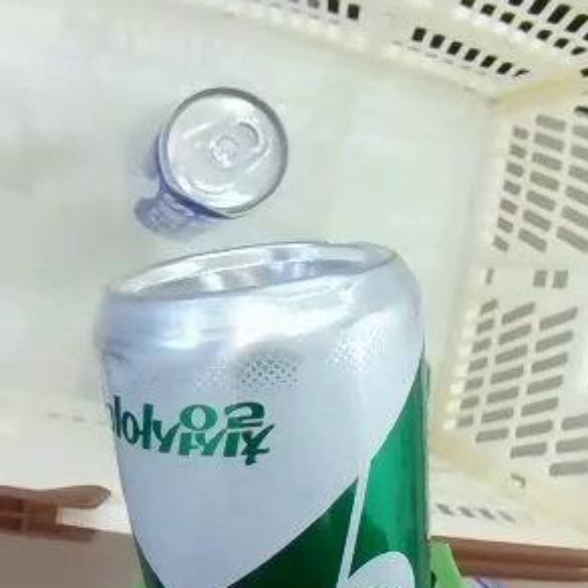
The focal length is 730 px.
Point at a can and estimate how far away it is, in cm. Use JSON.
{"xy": [264, 367], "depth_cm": 9.2}
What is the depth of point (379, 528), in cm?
10.2
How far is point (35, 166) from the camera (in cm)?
37.4
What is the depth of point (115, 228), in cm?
39.2
